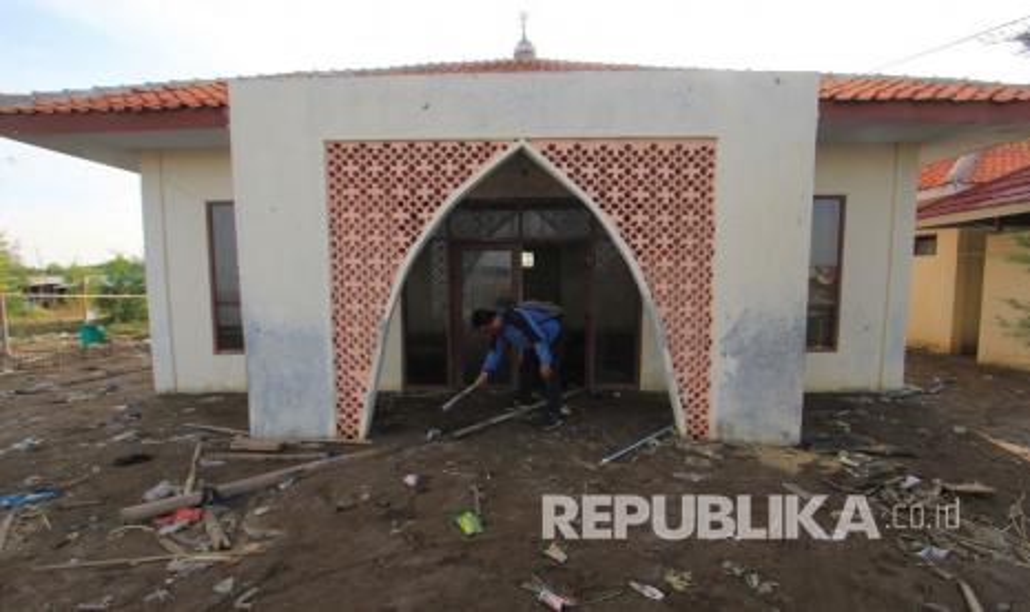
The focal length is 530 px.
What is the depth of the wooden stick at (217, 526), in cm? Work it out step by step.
Opposite edges: (206, 507), (223, 549)
Real size ~ 31.7 cm
Size in the image = sqrt((223 - 206)**2 + (549 - 507)**2) = 45 px
Depth = focal length * real size / size in the image = 530 * 31.7 / 45 = 373.4 cm
